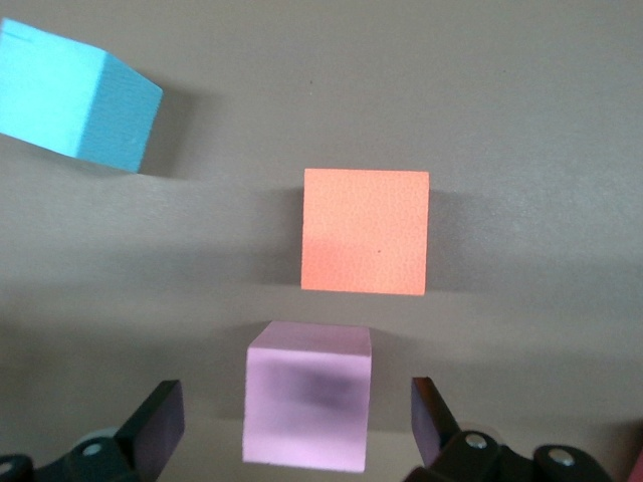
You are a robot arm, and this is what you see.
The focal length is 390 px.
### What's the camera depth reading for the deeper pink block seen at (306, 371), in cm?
18.5cm.

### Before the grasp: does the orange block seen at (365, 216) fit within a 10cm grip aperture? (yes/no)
Yes.

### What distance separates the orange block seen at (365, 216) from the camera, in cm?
18.2cm.

